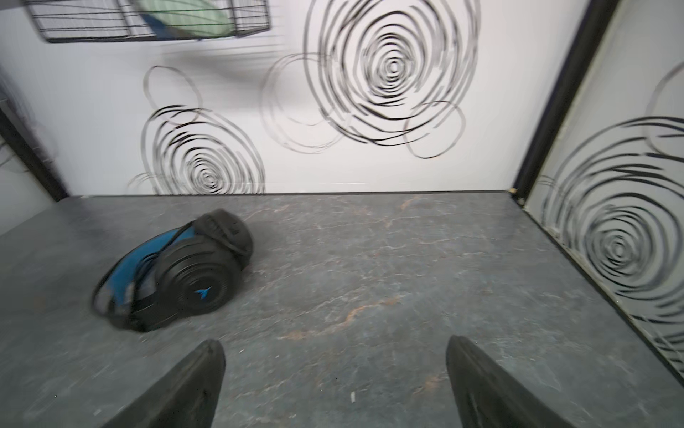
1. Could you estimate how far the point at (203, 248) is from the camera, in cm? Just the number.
31.6
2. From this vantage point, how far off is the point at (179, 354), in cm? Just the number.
30.2
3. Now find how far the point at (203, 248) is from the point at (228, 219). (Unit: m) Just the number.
0.057
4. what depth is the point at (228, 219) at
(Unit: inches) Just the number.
14.2
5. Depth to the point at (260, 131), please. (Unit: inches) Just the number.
21.8
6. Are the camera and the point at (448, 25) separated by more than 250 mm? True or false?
True.
